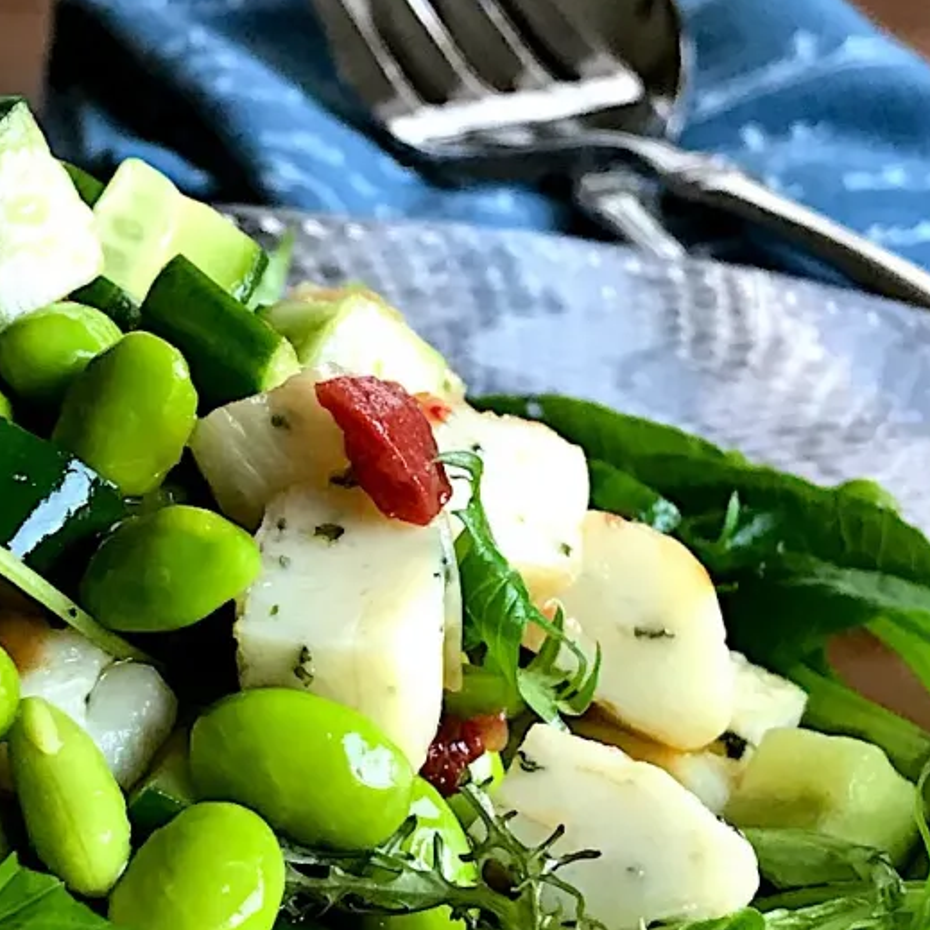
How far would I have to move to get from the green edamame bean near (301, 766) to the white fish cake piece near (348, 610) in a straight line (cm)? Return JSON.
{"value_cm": 1.7}

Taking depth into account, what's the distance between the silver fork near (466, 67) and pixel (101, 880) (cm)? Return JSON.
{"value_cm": 24.7}

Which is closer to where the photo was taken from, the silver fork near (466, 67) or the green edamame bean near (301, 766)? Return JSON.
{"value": "green edamame bean"}

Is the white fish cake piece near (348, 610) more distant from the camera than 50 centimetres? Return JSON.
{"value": false}

